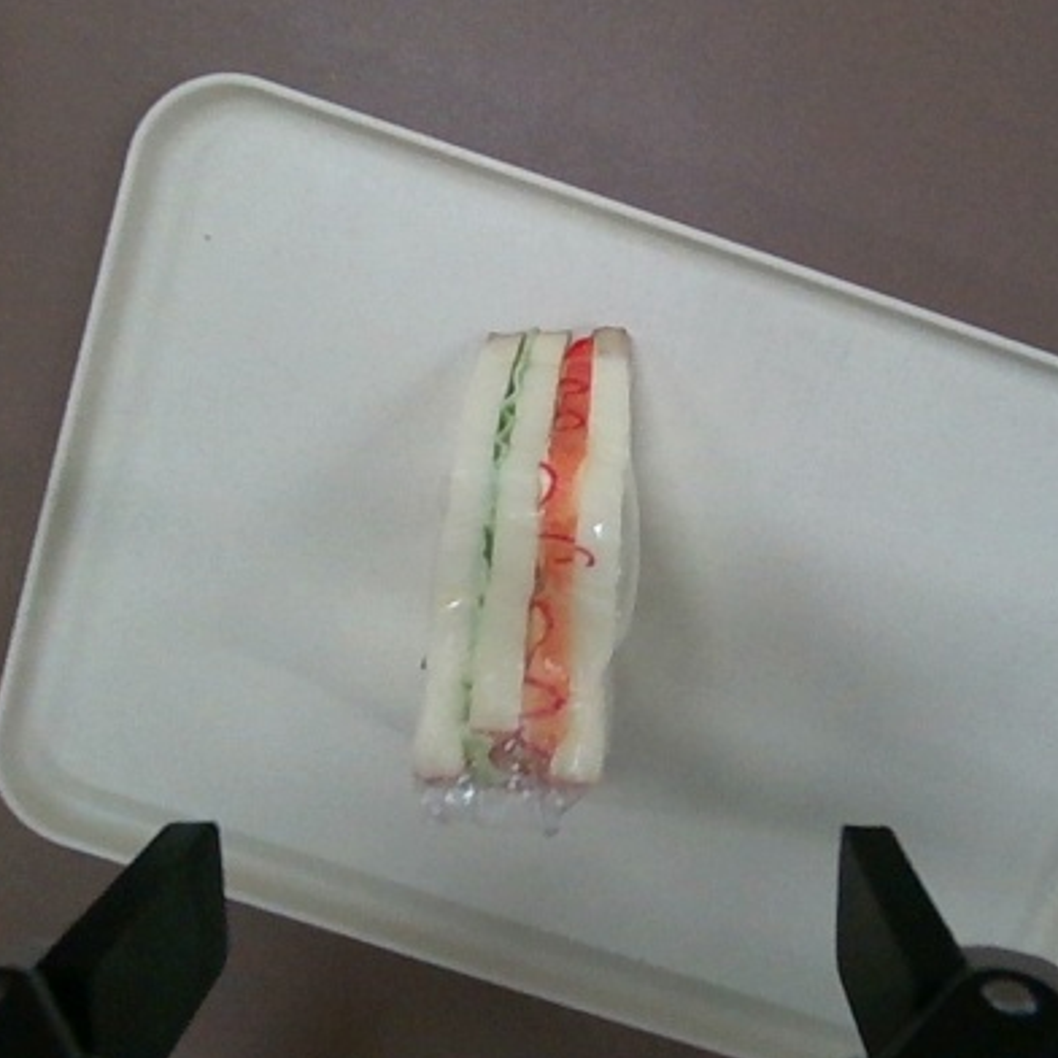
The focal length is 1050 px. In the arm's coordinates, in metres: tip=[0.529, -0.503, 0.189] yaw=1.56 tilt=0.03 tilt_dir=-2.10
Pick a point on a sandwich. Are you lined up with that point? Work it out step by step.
Sandwich: pixel (533, 568)
Going straight down, the gripper lands at: (577, 649)
Offset right in the picture ≈ -0.012 m
Offset up in the picture ≈ 0.018 m
Picture right, in the arm's axes = (cos(yaw), sin(yaw)) = (cos(1.56), sin(1.56)) = (0.011, 1.000)
Picture up, in the arm's axes = (-sin(yaw), cos(yaw)) = (-1.000, 0.011)
Move = offset right × picture right + offset up × picture up = -0.012 × (0.011, 1.000) + 0.018 × (-1.000, 0.011) = (-0.018, -0.012) m
Goal = tip + move = (0.529, -0.503) + (-0.018, -0.012) = (0.511, -0.515) m
Length of the move = √((-0.018)² + (-0.012)²) = 0.022 m
Lined up (within 0.02 m)? 0.022 ≥ 0.02, so no
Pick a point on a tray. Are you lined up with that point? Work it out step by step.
Tray: pixel (908, 573)
Going straight down, the gripper lands at: (577, 649)
Offset right in the picture ≈ 0.105 m
Offset up in the picture ≈ 0.000 m
Picture right, in the arm's axes = (cos(yaw), sin(yaw)) = (cos(1.56), sin(1.56)) = (0.011, 1.000)
Picture up, in the arm's axes = (-sin(yaw), cos(yaw)) = (-1.000, 0.011)
Move = offset right × picture right + offset up × picture up = 0.105 × (0.011, 1.000) + 0.000 × (-1.000, 0.011) = (0.001, 0.105) m
Goal = tip + move = (0.529, -0.503) + (0.001, 0.105) = (0.530, -0.398) m
Length of the move = √(0.001² + 0.105²) = 0.105 m
Lined up (within 0.02 m)? 0.105 ≥ 0.02, so no
